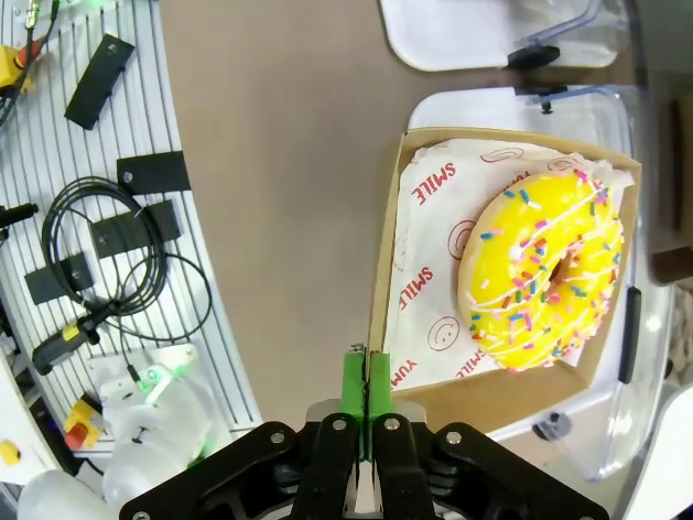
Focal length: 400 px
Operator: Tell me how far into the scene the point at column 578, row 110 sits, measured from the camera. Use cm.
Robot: 41.1 centimetres
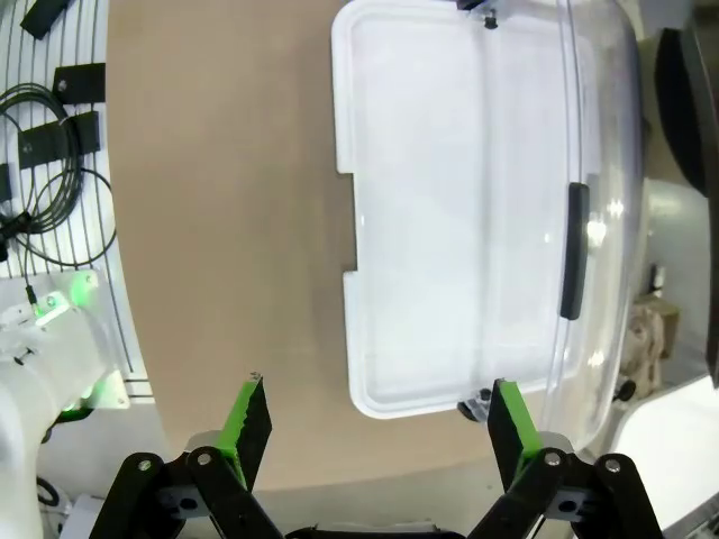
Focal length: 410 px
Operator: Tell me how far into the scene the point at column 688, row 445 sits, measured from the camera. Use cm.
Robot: 67.8 centimetres
